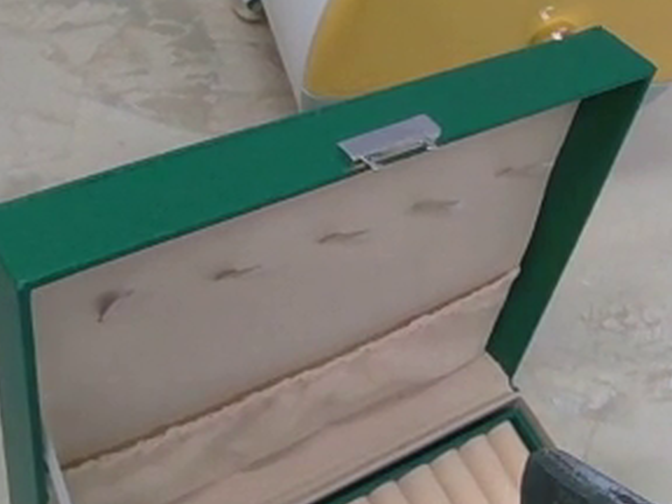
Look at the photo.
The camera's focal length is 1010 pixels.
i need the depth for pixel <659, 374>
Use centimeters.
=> 56.7 cm.
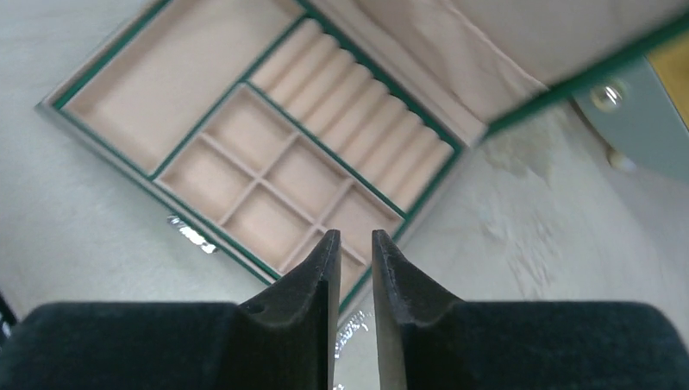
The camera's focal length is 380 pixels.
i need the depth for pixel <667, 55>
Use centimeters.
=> 25.3 cm.
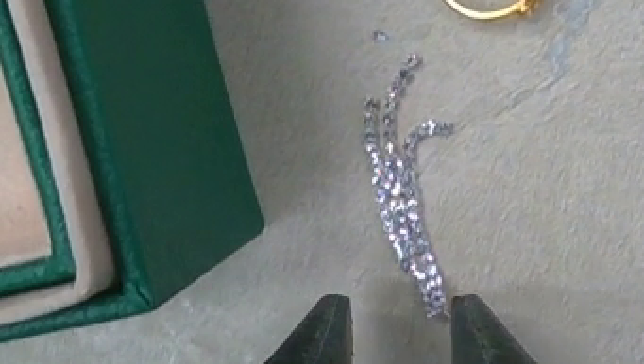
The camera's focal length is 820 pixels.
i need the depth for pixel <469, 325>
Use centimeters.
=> 12.4 cm.
